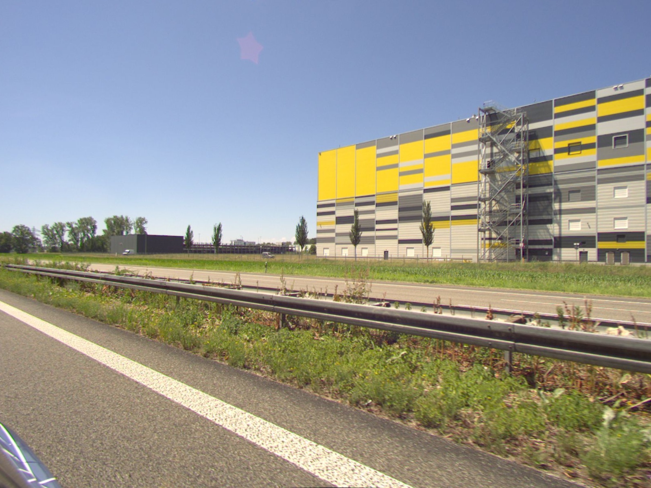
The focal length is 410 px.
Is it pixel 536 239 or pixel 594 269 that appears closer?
pixel 594 269

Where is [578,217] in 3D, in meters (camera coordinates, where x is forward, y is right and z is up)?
(66.44, 42.24, 4.31)

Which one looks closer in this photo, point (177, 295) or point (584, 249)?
point (177, 295)

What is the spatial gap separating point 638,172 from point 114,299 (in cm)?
7432

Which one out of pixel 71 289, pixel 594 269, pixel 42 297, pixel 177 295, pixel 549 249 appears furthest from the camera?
pixel 549 249

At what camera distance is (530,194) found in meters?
71.7

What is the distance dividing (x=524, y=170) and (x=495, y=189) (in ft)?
19.6

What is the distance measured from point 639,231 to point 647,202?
4357 mm

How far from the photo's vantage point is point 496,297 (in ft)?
52.7

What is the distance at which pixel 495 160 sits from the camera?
251 feet

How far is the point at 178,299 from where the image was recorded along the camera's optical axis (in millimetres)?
11141

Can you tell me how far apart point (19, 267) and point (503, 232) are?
227 feet

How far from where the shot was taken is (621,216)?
62.5 meters

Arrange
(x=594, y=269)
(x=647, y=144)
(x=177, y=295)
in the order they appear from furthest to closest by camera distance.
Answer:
(x=647, y=144), (x=594, y=269), (x=177, y=295)

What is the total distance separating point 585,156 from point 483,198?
55.9 ft

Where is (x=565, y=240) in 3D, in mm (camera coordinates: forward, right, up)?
(67675, 40756, 483)

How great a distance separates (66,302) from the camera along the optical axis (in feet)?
33.8

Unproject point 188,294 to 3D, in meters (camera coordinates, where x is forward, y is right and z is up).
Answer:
(8.99, -2.98, -1.07)

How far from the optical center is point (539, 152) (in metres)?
71.0

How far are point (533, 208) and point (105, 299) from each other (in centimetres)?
7429

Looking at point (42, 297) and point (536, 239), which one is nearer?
point (42, 297)

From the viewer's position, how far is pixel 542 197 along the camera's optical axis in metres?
70.4

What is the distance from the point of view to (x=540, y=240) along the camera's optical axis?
231 ft
